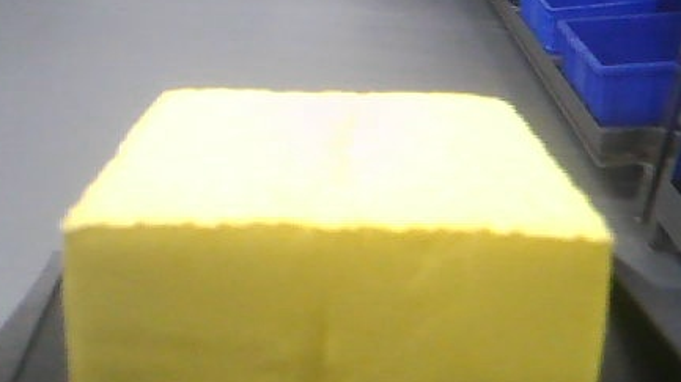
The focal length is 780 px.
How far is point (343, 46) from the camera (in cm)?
283.8
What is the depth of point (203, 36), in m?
2.815
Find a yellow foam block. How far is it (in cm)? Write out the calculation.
Pixel: (337, 213)
Edge pixels: (65, 290), (609, 290)
Apparent size = 609 - 65 = 544 px
Actual size: about 5.2 cm
Distance = focal length * actual size / apparent size = 780 * 5.2 / 544 = 7.5 cm
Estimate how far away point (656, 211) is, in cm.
180.1
